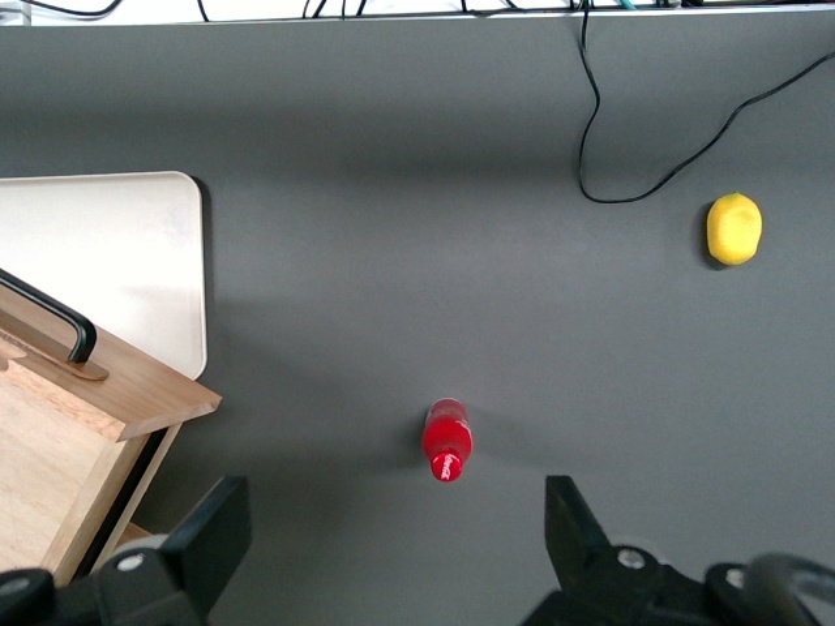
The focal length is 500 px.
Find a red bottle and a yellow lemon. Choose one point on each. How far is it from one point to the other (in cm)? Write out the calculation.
Red bottle: at (446, 441), depth ≈ 47.2 cm
Yellow lemon: at (733, 228), depth ≈ 56.8 cm
Offset in the image plane ≈ 39.6 cm
Depth offset = 56.8 - 47.2 = 9.6 cm
Distance = √(offset in the image plane² + depth offset²) = √(39.6² + 9.6²) = 40.7 cm
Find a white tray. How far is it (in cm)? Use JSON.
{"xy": [119, 260], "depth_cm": 63.7}
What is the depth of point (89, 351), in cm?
37.8
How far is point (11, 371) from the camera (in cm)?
33.6
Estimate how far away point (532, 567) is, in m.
0.626
